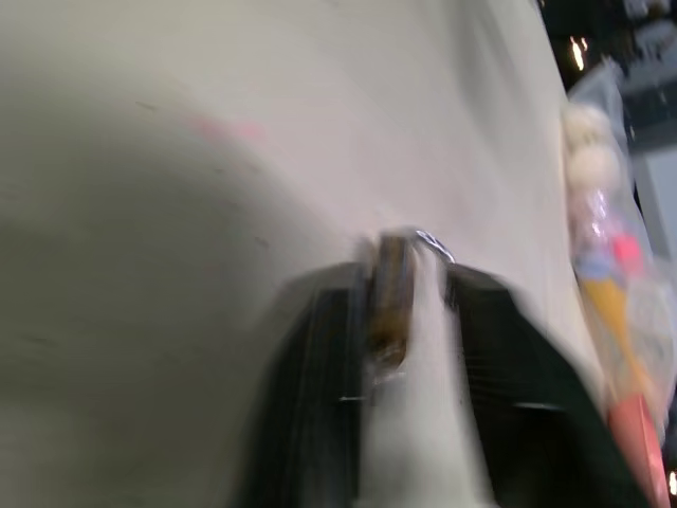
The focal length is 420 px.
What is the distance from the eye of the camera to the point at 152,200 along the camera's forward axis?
74 millimetres

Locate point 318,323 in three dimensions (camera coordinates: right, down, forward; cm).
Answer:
(-0.2, 1.2, 7.1)

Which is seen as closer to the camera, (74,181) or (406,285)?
(74,181)

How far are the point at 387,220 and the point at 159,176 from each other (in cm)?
7.6

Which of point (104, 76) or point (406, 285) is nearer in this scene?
point (104, 76)

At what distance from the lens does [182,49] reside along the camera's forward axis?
0.284 feet

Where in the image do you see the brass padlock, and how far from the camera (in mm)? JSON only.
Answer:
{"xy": [390, 302], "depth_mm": 97}

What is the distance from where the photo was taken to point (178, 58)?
0.085m

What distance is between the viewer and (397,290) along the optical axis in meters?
0.100

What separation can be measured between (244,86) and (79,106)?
0.040 meters

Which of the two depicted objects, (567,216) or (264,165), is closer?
(264,165)

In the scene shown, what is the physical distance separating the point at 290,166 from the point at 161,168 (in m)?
0.036

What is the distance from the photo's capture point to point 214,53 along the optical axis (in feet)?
0.306

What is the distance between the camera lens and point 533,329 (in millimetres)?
74

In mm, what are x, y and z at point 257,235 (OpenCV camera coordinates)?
(-17, -4, 92)

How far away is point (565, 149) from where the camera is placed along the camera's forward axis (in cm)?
40.7

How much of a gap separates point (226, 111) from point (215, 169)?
0.050 ft

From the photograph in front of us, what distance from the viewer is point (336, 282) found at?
8.2 cm
